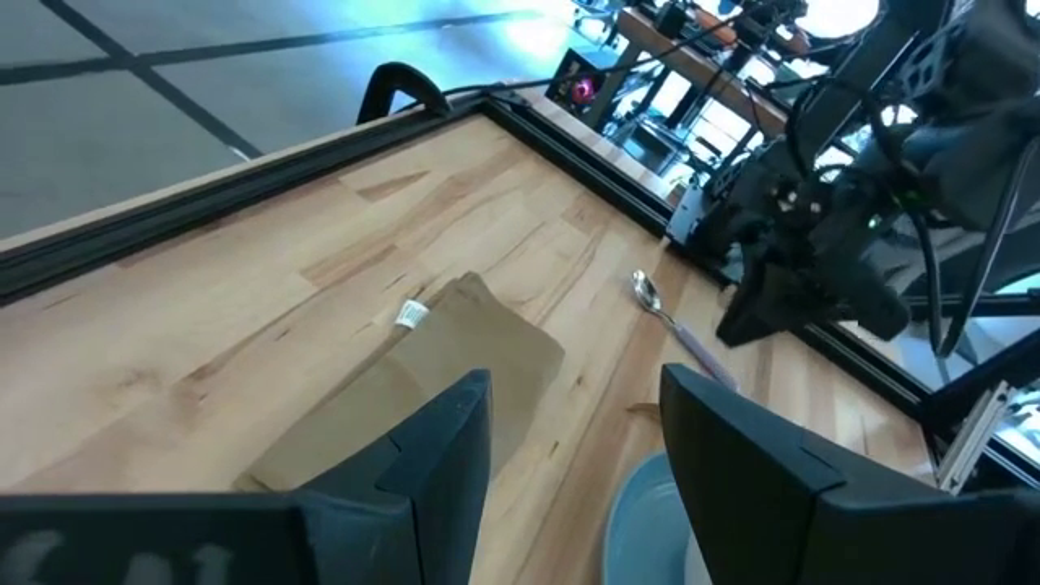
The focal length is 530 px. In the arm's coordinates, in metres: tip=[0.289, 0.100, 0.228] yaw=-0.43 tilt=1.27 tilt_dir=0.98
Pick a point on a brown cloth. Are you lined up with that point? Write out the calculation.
Brown cloth: pixel (472, 335)
Spot straight below the gripper: below the image
Error right in the image ≈ 0.042 m
Error up in the image ≈ 0.229 m
Image right, in the arm's axes = (cos(yaw), sin(yaw)) = (cos(-0.43), sin(-0.43)) = (0.909, -0.417)
Image up, in the arm's axes = (-sin(yaw), cos(yaw)) = (0.417, 0.909)
Move = error right × image right + error up × image up = 0.042 × (0.909, -0.417) + 0.229 × (0.417, 0.909) = (0.134, 0.191) m
Target = tip + move = (0.289, 0.100) + (0.134, 0.191) = (0.423, 0.291) m
Distance to move = √(0.134² + 0.191²) = 0.233 m
Lined up (within 0.02 m)? 0.233 ≥ 0.02, so no
